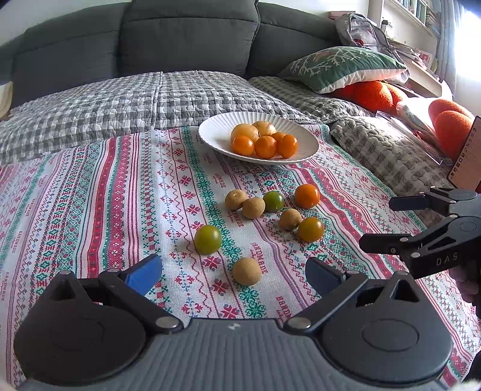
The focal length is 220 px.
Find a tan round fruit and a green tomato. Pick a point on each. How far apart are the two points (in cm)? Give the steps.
Tan round fruit: at (246, 270), depth ≈ 19.5 cm
Green tomato: at (207, 239), depth ≈ 21.5 cm
Gap across the image ≈ 4.4 cm
Depth gap = 21.5 - 19.5 = 2.0 cm
Straight-line distance = √(gap across the image² + depth gap²) = √(4.4² + 2.0²) = 4.8 cm
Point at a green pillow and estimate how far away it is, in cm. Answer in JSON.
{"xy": [329, 69], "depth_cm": 52.8}
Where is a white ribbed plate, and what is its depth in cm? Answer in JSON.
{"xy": [214, 130], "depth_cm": 39.0}
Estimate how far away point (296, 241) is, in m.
0.246
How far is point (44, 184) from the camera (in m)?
0.276
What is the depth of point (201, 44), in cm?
72.5
